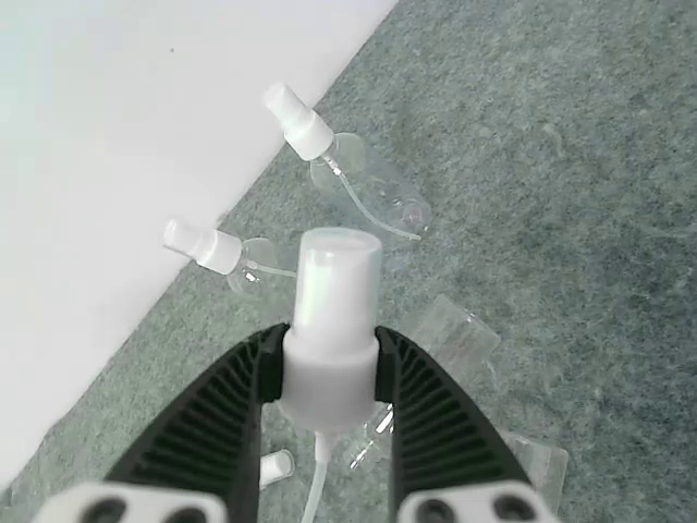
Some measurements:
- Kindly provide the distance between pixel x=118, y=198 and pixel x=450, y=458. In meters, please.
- It's about 0.397 m.
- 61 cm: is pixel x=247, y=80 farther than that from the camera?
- No.
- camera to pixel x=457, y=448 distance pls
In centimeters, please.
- It's roughly 9.0 cm from the lens.
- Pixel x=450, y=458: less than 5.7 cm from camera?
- No.
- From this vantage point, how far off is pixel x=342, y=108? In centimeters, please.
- 40.9 cm or so.
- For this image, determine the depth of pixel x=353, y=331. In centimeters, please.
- Somewhere near 12.2 cm.
